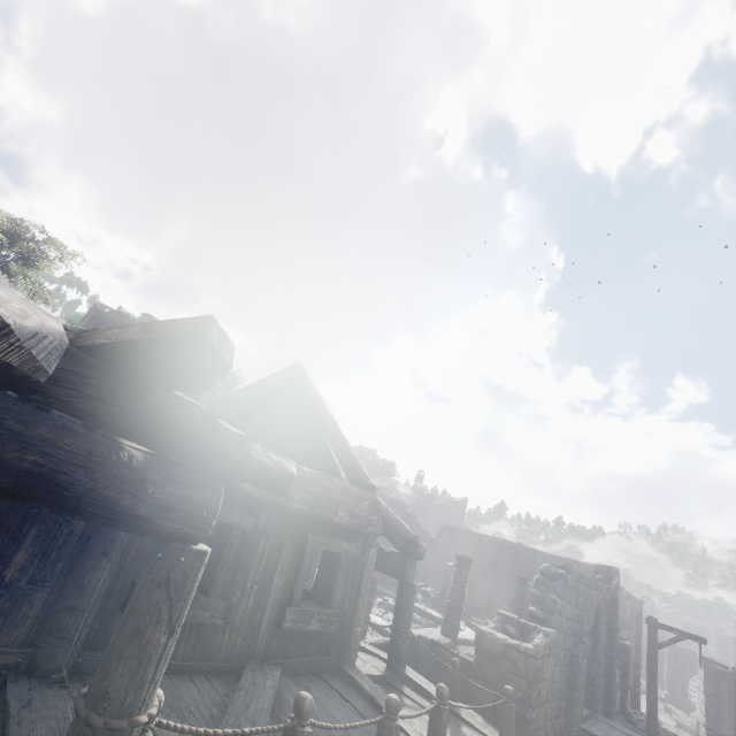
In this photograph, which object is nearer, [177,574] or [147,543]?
[177,574]

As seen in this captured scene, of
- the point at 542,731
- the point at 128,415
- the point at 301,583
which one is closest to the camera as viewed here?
the point at 128,415

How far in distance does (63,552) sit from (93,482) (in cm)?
251

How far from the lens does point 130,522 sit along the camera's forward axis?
2.60 m

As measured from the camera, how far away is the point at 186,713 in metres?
3.99

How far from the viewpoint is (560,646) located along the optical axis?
10828 millimetres

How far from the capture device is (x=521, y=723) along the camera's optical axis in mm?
7660

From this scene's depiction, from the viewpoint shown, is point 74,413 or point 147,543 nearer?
point 74,413

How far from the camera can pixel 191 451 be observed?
2.80 meters

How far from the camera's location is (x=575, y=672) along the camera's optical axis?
11.5 m

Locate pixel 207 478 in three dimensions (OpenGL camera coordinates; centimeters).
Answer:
(-135, -93, -309)

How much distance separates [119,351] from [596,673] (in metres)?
21.5

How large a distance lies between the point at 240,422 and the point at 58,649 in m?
8.94

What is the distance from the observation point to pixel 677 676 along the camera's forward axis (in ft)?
148

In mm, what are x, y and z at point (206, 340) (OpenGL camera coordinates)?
(-870, 146, -1982)

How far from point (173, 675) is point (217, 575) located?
1.14 metres

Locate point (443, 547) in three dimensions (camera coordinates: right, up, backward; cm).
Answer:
(808, -1930, -3947)

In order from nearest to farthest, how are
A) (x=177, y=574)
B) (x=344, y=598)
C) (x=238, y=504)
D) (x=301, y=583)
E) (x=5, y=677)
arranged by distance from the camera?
(x=177, y=574) < (x=5, y=677) < (x=238, y=504) < (x=301, y=583) < (x=344, y=598)

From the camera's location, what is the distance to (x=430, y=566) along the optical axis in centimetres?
3925

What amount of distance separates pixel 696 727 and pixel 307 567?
5528 centimetres

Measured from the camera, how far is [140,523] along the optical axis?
8.64 feet

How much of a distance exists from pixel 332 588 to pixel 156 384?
5790 mm

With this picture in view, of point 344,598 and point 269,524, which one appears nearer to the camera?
point 269,524
